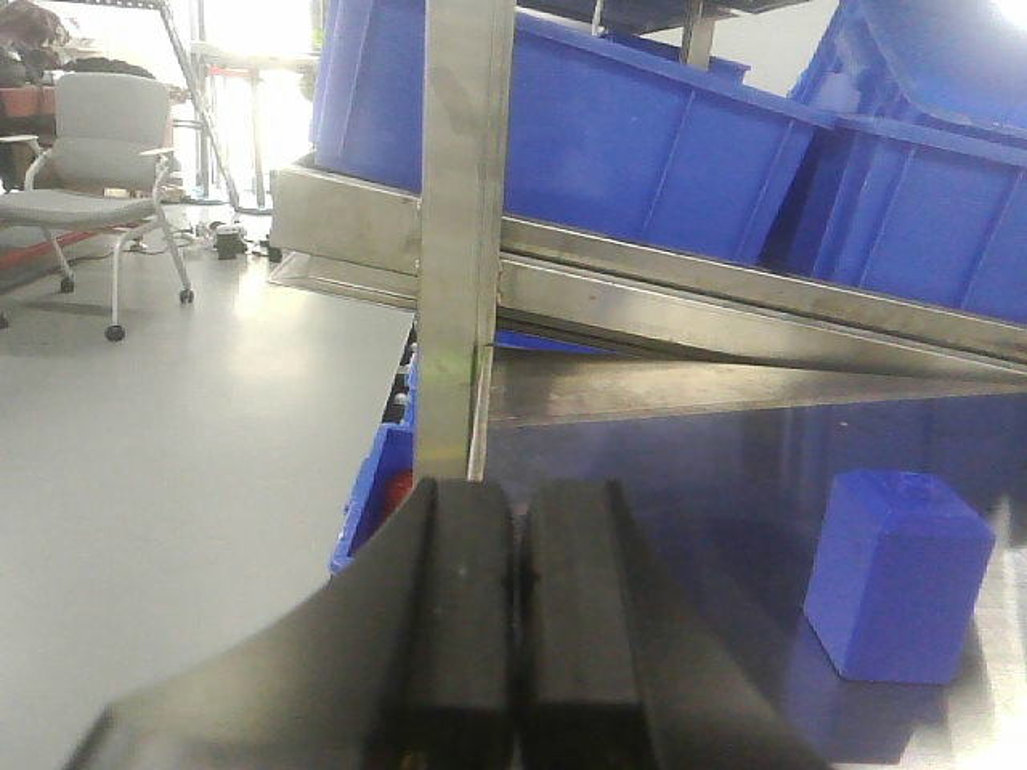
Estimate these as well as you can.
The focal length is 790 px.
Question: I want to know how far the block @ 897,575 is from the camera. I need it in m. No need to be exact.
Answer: ~0.30 metres

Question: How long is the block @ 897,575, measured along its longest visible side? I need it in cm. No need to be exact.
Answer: ~8 centimetres

